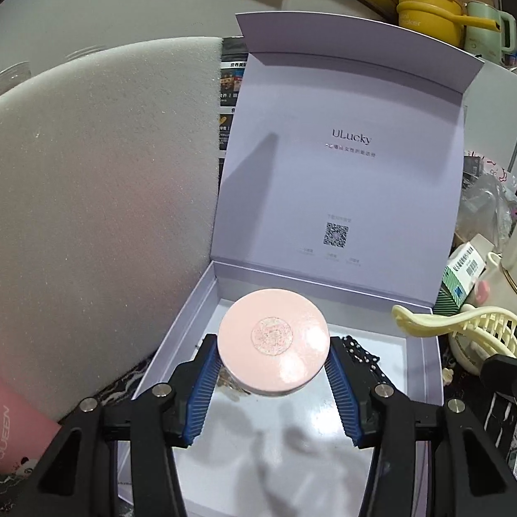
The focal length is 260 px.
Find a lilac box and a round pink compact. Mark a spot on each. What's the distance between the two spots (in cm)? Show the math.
Lilac box: at (342, 184), depth ≈ 20.4 cm
Round pink compact: at (272, 334), depth ≈ 11.0 cm
Gap across the image ≈ 12.0 cm
Depth gap = 20.4 − 11.0 = 9.4 cm
Distance = √(gap across the image² + depth gap²) = √(12.0² + 9.4²) = 15.2 cm
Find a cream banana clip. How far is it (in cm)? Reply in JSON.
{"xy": [488, 328], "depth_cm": 8.9}
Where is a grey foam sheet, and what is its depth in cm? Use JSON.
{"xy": [78, 189], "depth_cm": 11.0}
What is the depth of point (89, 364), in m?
0.17
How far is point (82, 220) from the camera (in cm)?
12.2
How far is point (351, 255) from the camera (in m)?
0.22
